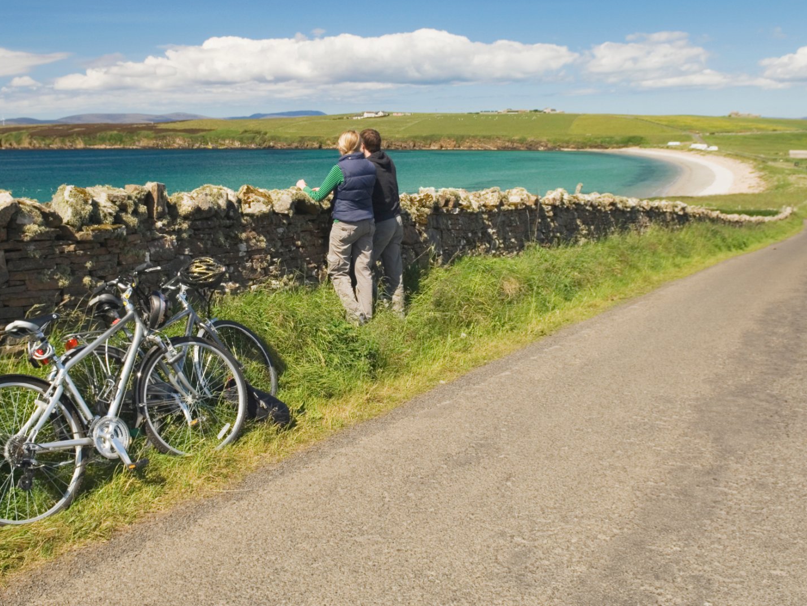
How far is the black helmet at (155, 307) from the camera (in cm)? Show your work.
Opposite edges: (159, 290), (154, 329)
Actual span ≈ 26.3 cm
Span in pixels = √((159 − 154)² + (329 − 290)²) = 39 px
Focal length ≈ 740 px
Distance from the camera = focal length × actual span ÷ span in pixels = 740 × 26.3 ÷ 39 = 499.0 cm
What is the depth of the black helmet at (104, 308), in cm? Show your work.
Opposite edges: (94, 296), (122, 316)
Actual span ≈ 22.4 cm
Span in pixels = √((122 − 94)² + (316 − 296)²) = 34 px
Distance from the camera = focal length × actual span ÷ span in pixels = 740 × 22.4 ÷ 34 = 487.5 cm
